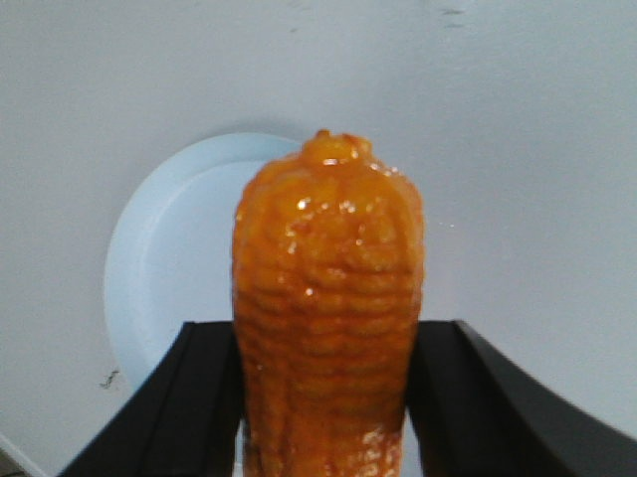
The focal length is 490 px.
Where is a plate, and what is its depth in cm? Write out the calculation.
Location: (166, 275)
Edge pixels: (130, 383), (228, 134)
Size in pixels = √((228 − 130)² + (383 − 134)²) = 268 px
Real size ≈ 16.4 cm
Distance = focal length × real size ÷ size in pixels = 490 × 16.4 ÷ 268 = 30.0 cm
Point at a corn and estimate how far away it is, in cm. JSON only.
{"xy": [328, 250], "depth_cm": 9.2}
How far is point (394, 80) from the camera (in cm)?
26.9
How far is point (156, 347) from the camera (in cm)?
30.6
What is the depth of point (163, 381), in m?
0.088
